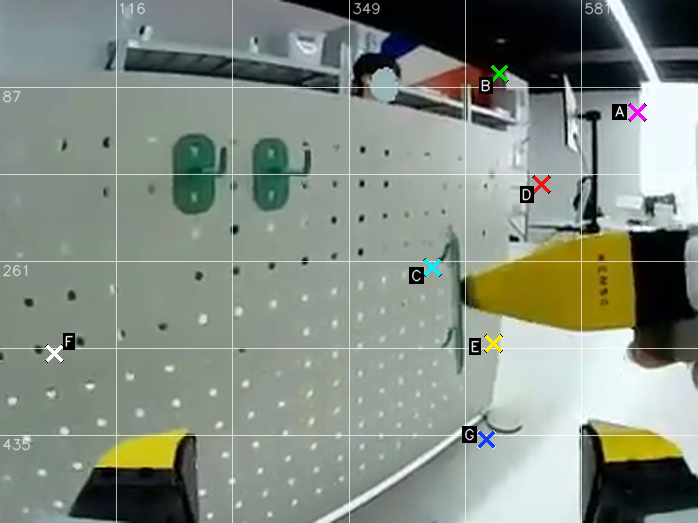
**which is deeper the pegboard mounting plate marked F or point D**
Looks like point D.

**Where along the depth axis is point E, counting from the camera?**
Close to 49 cm.

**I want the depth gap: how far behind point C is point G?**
Around 8 cm, I think.

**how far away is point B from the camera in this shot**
Maybe 432 cm.

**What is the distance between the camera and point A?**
I'd estimate 419 cm.

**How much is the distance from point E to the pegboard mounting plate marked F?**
I'd say 47 cm.

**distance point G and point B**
Approximately 489 cm.

